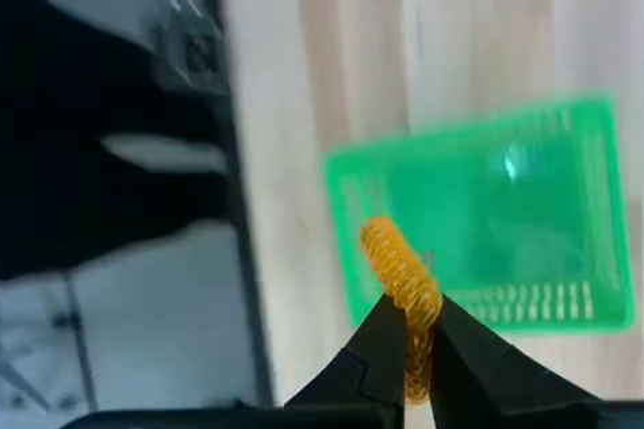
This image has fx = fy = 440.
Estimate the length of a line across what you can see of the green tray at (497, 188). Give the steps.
True size ≈ 15.3 cm
Edge pixels: (339, 245), (624, 211)
Apparent size = sqrt((624 - 339)^2 + (245 - 211)^2) = 287 px
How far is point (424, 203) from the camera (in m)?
0.292
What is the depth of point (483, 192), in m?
0.275
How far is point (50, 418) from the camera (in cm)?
210.7
